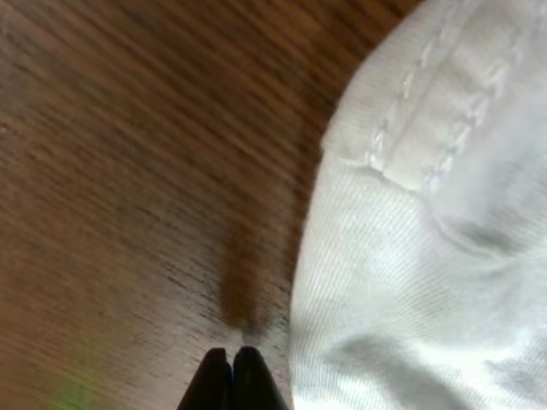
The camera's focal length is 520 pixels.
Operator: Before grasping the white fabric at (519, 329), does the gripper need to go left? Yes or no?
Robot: no
